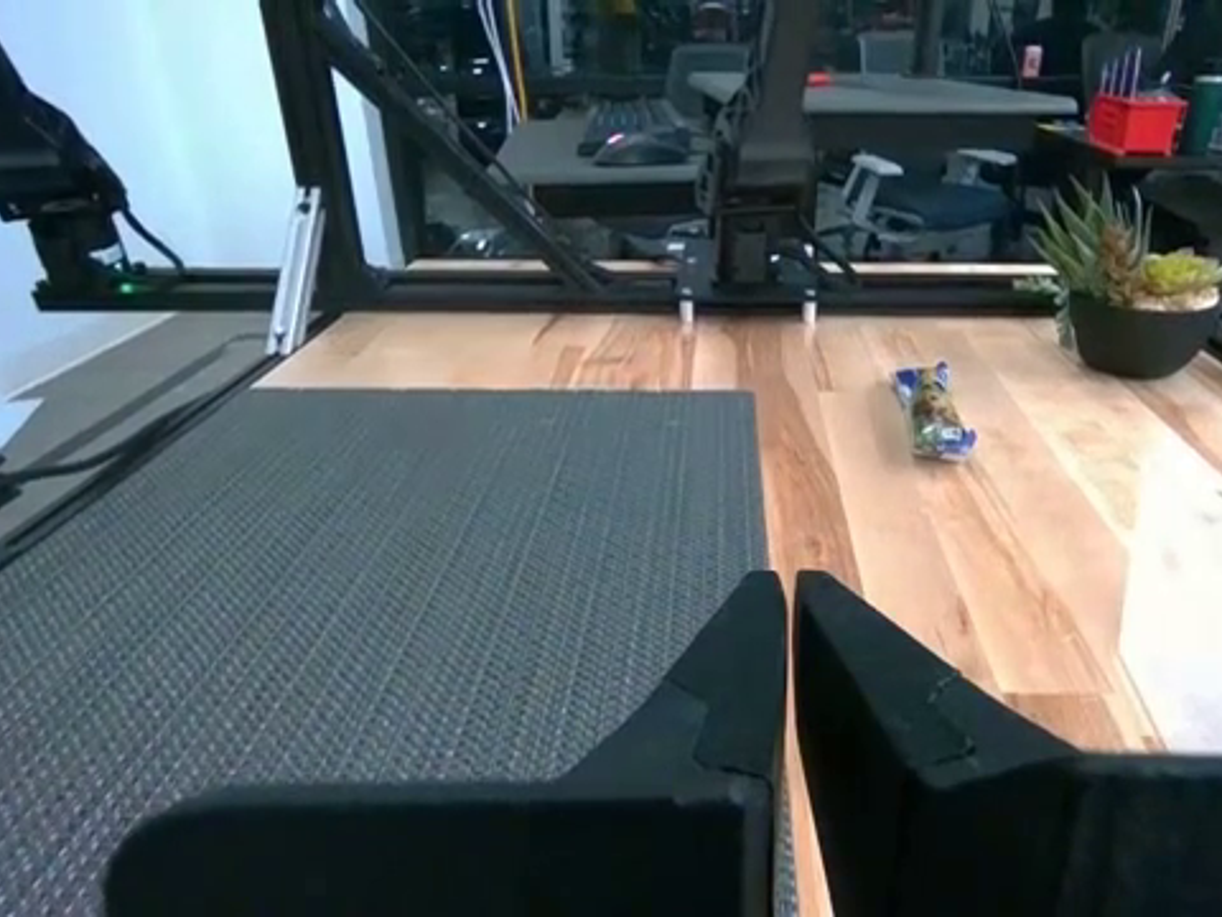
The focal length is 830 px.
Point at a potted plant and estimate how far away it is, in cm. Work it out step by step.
Pixel: (1136, 296)
Endpoints: (1043, 220), (1198, 352)
Apparent size = √((1198 − 1043)² + (352 − 220)²) = 204 px
True size ≈ 14.9 cm
Depth = focal length × true size / apparent size = 830 × 14.9 / 204 = 60.6 cm
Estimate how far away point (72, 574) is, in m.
0.376
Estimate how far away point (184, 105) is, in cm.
268.8
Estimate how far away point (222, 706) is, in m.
0.303
